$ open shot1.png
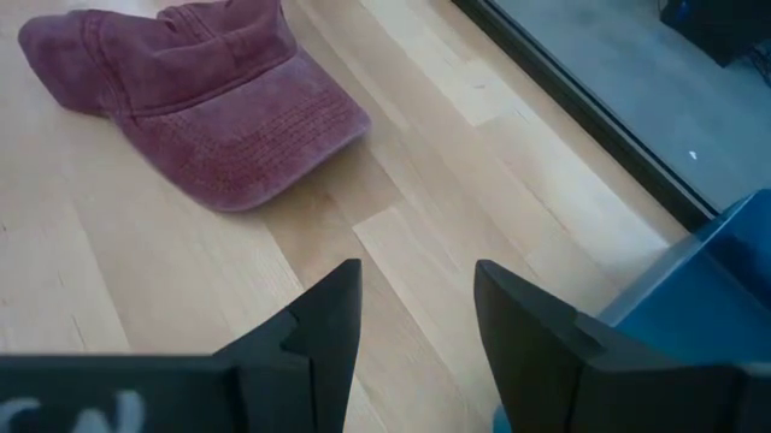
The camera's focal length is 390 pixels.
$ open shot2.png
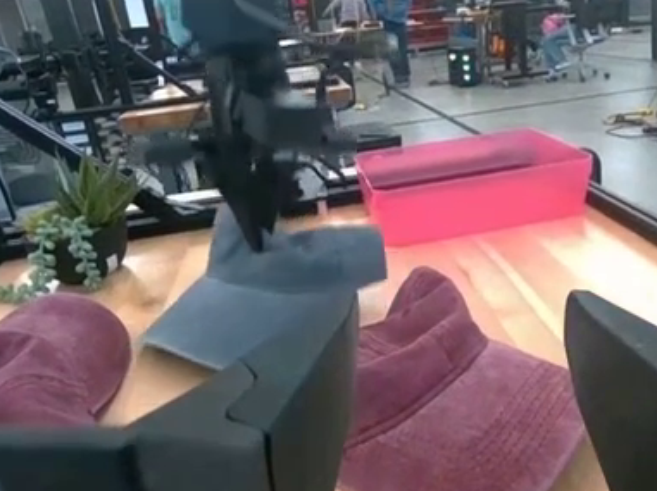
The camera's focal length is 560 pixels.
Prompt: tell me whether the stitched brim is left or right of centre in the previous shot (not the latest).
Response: left

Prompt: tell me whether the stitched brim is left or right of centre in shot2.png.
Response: right

